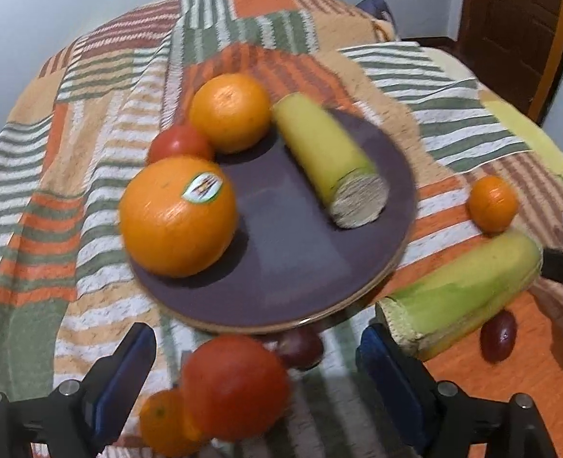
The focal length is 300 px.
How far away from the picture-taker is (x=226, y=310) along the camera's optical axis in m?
0.14

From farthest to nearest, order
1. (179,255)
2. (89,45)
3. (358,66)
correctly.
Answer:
(89,45)
(358,66)
(179,255)

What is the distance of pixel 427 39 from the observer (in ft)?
5.14

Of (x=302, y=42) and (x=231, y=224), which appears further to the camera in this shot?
(x=302, y=42)

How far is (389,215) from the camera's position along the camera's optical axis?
0.16 m

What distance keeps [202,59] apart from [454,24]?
212.2 centimetres

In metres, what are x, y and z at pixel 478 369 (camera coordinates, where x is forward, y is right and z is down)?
(0.113, 0.100, 0.067)

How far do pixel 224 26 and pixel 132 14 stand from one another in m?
0.23

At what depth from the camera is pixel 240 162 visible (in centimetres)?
22.2

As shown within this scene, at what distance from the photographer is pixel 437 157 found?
0.21 metres

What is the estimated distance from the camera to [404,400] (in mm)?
69

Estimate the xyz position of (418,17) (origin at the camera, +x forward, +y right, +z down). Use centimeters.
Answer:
(141.0, 90.1, -135.6)

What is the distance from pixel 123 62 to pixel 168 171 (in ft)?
1.17

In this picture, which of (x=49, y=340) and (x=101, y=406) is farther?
(x=49, y=340)

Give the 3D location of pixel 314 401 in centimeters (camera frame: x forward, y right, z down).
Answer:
(11.9, 1.6, 7.8)

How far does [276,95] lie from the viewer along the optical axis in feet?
0.87

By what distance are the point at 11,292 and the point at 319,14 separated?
53.6 centimetres

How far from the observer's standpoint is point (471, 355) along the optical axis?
0.12 meters

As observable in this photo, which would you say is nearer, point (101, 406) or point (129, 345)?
point (101, 406)

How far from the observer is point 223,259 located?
0.562ft

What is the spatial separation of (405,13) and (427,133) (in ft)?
5.93

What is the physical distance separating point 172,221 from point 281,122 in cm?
11.3

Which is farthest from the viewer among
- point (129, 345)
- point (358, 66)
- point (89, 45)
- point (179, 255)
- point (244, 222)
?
point (89, 45)
